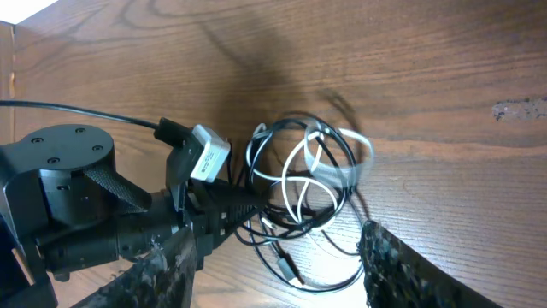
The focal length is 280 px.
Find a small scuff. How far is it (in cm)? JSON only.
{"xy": [526, 109], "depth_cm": 22.4}
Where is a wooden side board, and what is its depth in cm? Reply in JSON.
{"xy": [215, 63], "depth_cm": 39.1}
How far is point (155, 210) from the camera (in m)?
0.251
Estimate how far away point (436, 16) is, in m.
0.255
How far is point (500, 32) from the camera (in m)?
0.232
